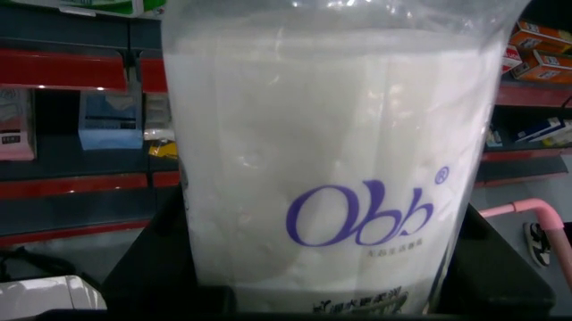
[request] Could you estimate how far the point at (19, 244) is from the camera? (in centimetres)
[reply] 90.1
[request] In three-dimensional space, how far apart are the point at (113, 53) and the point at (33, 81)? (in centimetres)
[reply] 7.9
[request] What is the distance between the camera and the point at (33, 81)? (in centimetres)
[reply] 29.0
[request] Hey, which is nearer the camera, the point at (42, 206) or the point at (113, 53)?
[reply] point at (113, 53)
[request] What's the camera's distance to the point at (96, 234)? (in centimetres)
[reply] 100.2
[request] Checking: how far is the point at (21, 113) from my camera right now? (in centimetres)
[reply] 58.2
